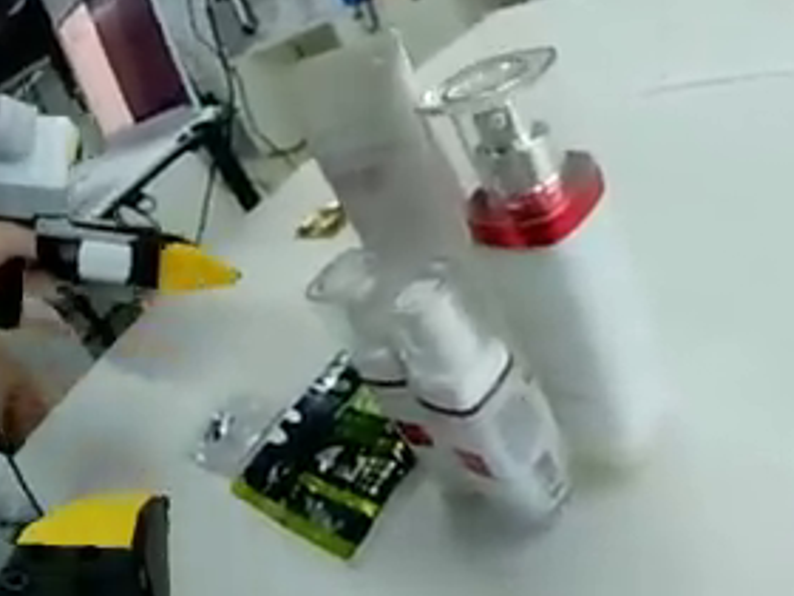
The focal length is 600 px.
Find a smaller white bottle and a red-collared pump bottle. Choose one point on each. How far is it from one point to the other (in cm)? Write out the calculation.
Smaller white bottle: pixel (486, 415), depth: about 18.6 cm
Red-collared pump bottle: pixel (557, 268), depth: about 17.5 cm
Difference in the image plane: about 5.3 cm
Depth difference = 18.6 - 17.5 = 1.1 cm
Total distance = sqrt(difference in the image plane^2 + depth difference^2) = sqrt(5.3^2 + 1.1^2) = 5.4 cm
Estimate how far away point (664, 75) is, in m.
0.577
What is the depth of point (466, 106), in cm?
16.7
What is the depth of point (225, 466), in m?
0.325
